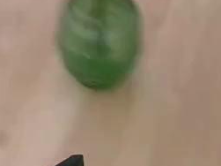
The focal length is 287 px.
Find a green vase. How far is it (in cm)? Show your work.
Location: (99, 32)
Opposite edges: (59, 25), (139, 25)
Apparent size = 139 - 59 = 80 px
Real size ≈ 6.4 cm
Distance from the camera = focal length * real size / apparent size = 287 * 6.4 / 80 = 23.0 cm
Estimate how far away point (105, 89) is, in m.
0.281
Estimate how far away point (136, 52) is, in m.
0.240
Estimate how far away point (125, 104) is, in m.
0.277
